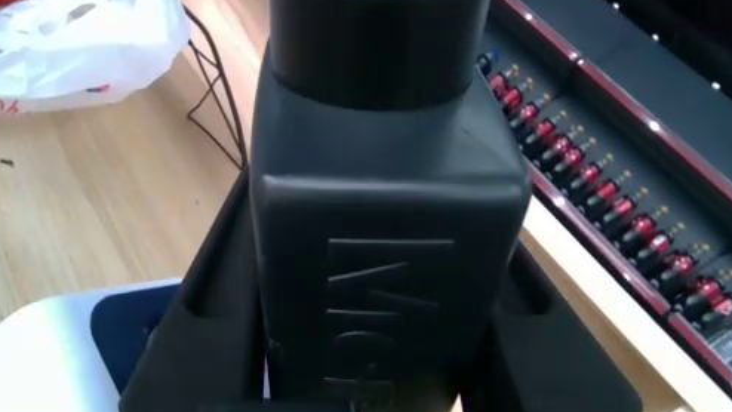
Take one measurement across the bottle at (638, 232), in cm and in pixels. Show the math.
Real span ≈ 22.3 cm
Endpoints: (620, 251), (665, 206)
Apparent span = sqrt((665 - 620)^2 + (251 - 206)^2) = 64 px
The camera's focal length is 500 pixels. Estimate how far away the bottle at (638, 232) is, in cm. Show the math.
Depth = focal length * real span / apparent span = 500 * 22.3 / 64 = 174.2 cm
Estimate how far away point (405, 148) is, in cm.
6.0
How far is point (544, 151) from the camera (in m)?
1.797
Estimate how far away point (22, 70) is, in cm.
19.8
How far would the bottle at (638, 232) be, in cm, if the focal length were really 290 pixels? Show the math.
Depth = focal length * real span / apparent span = 290 * 22.3 / 64 = 101.0 cm
